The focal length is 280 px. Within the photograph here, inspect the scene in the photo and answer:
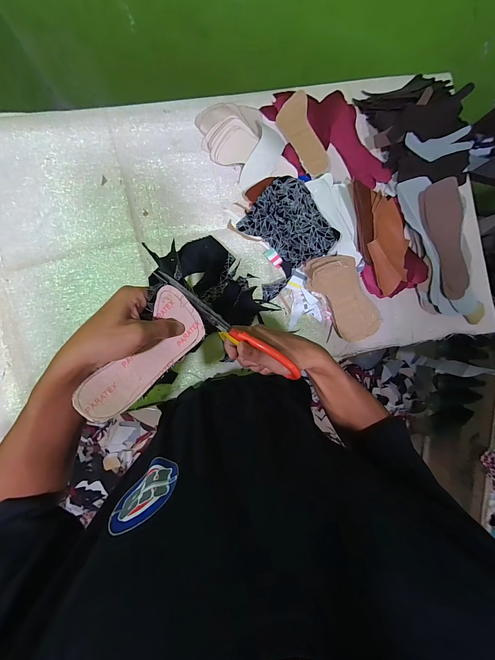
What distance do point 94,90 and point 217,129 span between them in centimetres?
84.4

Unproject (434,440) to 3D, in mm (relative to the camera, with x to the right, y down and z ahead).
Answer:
(808, 477, 1188)

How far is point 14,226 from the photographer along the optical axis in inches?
20.62

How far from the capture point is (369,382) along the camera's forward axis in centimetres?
135.0

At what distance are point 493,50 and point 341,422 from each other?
1.05 m

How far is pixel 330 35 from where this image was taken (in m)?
0.72

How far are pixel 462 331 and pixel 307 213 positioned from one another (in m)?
0.47

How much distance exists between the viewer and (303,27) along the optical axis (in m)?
0.73

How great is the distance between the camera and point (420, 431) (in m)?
1.29

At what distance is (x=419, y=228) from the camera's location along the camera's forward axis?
600 millimetres

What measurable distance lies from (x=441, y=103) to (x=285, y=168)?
1.130 feet

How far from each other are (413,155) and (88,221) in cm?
67.6

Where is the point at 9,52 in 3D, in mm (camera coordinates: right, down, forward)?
(-743, -867, 860)

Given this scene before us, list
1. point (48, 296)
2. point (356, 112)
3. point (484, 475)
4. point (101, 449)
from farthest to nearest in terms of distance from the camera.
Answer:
point (101, 449), point (484, 475), point (356, 112), point (48, 296)

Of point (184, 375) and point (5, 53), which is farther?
point (5, 53)

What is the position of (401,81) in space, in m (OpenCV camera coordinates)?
(0.343, -0.554, 0.613)

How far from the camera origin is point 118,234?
21.61 inches

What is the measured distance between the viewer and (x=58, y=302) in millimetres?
539

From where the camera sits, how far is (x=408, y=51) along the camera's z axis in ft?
2.39

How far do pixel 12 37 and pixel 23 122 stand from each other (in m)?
0.67

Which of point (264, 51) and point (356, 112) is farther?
point (264, 51)

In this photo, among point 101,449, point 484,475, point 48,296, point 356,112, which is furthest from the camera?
point 101,449

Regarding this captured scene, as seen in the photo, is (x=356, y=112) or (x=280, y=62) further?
(x=280, y=62)
